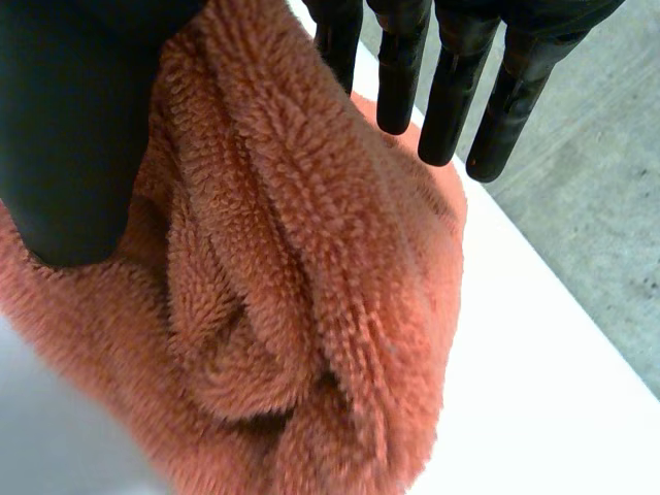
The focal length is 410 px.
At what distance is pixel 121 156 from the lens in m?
0.069

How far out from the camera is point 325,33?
13.3 cm

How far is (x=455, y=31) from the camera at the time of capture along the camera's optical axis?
0.114 m

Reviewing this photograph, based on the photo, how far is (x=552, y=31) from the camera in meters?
0.095

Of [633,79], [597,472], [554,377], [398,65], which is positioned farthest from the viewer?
[633,79]

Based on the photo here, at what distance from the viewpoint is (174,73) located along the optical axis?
71 millimetres

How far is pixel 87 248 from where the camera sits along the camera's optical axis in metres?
0.080

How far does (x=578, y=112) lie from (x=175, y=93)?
0.597m

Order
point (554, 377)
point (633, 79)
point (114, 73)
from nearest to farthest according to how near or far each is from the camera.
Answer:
point (114, 73)
point (554, 377)
point (633, 79)

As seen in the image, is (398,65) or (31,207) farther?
(398,65)

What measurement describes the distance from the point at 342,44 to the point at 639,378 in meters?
0.540

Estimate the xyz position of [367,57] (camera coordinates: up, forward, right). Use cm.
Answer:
(32.0, 69.3, 7.0)

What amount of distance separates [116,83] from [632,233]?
0.584 meters

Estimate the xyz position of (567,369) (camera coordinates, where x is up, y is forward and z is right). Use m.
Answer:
(-0.098, 0.313, 0.187)

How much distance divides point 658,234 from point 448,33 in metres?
0.501

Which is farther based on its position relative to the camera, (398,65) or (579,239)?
(579,239)

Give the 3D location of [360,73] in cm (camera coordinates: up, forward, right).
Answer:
(23.0, 54.6, 4.6)

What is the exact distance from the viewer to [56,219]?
2.79 inches

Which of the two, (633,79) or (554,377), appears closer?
(554,377)

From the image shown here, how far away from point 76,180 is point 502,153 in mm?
119

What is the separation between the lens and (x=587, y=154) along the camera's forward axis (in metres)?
0.520

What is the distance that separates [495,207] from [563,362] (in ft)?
0.930

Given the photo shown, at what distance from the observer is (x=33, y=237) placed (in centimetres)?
7.5
